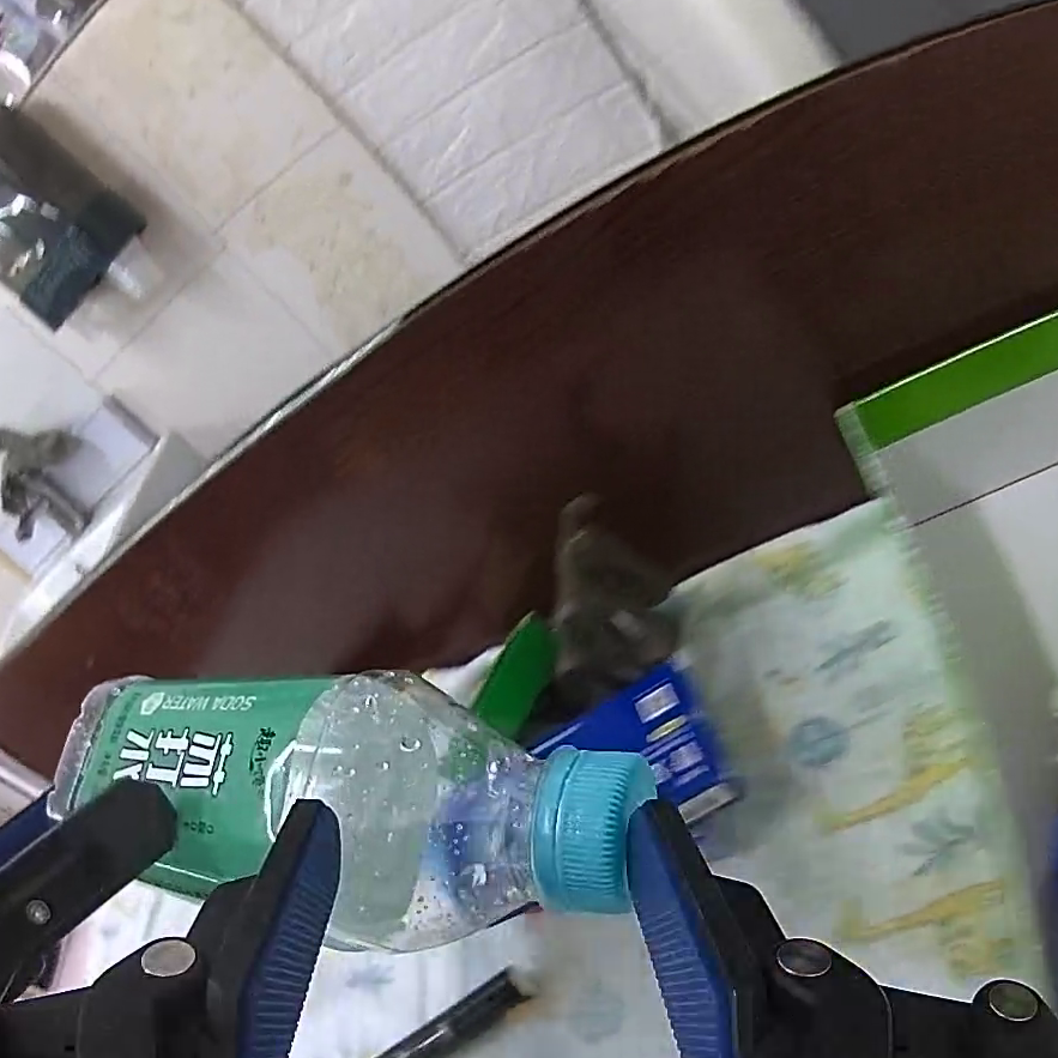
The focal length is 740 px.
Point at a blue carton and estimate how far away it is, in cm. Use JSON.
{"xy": [667, 730], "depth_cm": 23.4}
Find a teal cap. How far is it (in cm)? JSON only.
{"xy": [590, 826], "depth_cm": 11.2}
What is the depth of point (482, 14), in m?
0.501
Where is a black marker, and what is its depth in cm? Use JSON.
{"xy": [428, 1055], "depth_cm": 24.0}
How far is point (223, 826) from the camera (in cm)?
13.5
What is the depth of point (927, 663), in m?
0.219
